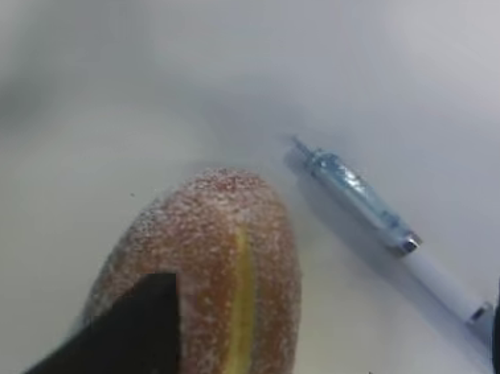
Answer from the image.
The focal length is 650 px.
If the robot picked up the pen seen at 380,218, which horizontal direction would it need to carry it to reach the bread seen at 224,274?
left
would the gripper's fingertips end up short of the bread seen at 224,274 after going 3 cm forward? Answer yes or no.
yes
